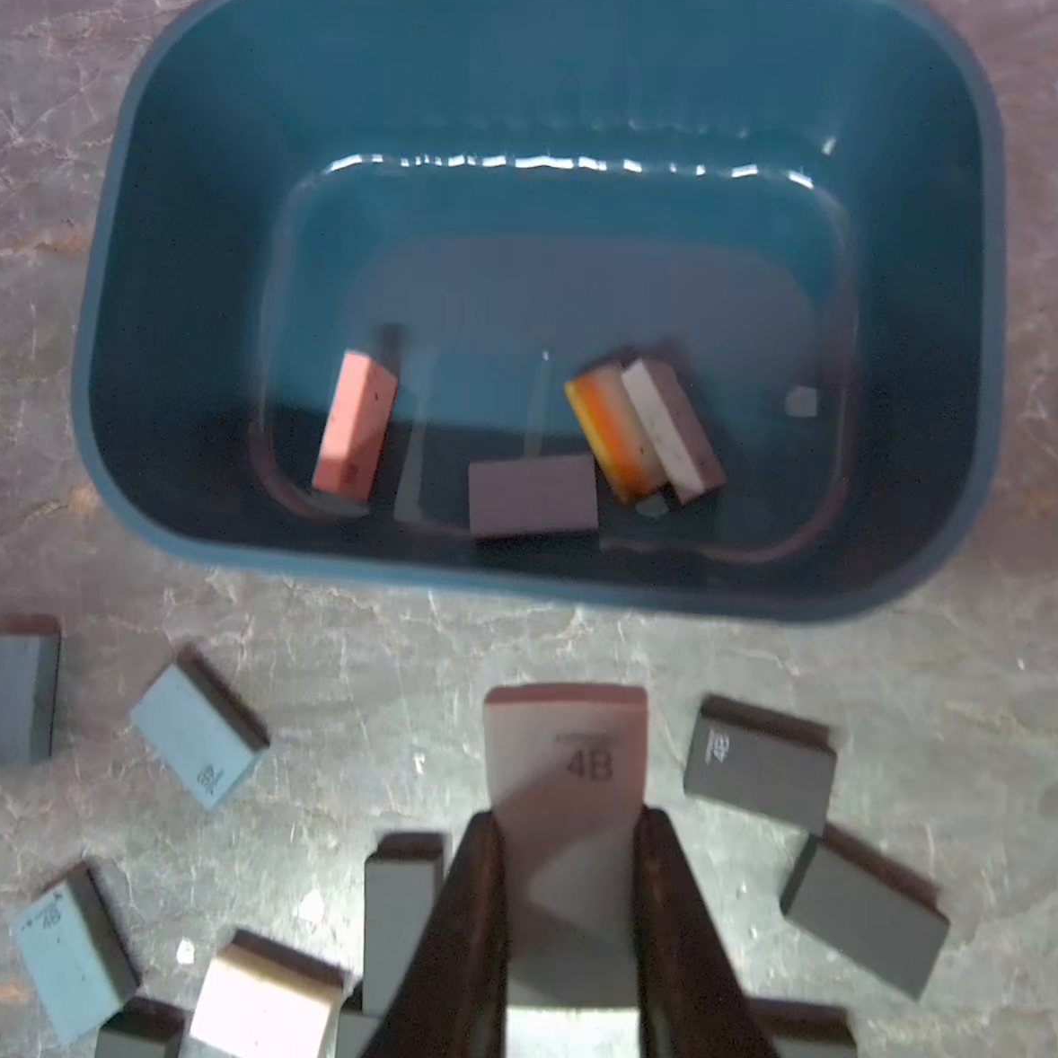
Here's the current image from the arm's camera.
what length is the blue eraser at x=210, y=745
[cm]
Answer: 4.6
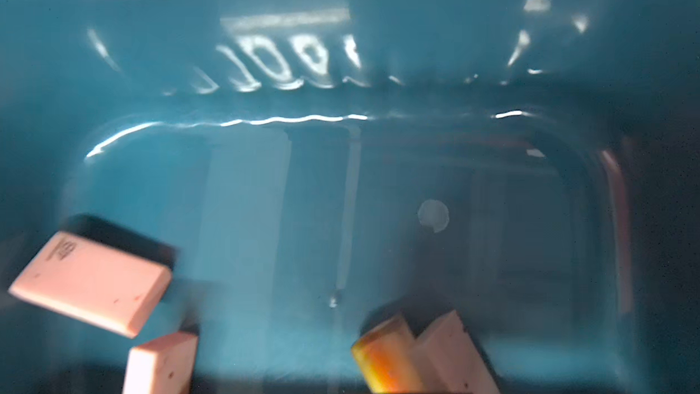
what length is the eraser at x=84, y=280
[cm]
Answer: 4.8
